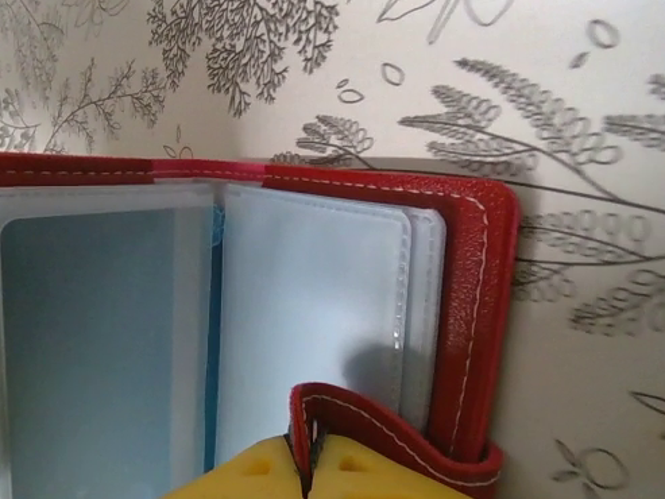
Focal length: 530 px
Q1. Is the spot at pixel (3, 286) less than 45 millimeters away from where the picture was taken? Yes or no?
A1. no

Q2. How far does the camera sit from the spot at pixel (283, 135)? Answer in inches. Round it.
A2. approximately 5 inches

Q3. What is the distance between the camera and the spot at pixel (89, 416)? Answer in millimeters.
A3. approximately 101 millimeters

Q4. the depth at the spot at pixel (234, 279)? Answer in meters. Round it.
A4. approximately 0.12 meters

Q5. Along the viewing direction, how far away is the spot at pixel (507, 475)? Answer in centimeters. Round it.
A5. approximately 8 centimeters

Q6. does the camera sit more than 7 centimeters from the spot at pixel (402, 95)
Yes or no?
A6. yes

